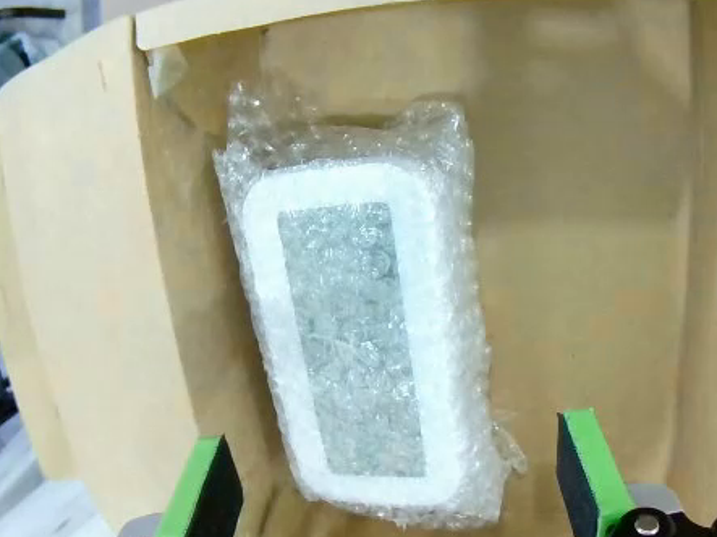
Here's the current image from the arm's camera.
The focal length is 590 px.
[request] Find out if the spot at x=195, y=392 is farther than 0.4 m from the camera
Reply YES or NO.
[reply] NO
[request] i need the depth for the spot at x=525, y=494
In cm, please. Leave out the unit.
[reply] 26.3
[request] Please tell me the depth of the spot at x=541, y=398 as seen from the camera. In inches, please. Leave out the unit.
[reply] 9.8
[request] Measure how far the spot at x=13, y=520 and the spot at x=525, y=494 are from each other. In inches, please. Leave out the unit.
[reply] 58.7
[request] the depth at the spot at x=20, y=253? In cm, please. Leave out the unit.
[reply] 28.3
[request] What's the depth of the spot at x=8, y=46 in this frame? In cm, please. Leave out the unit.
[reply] 116.7
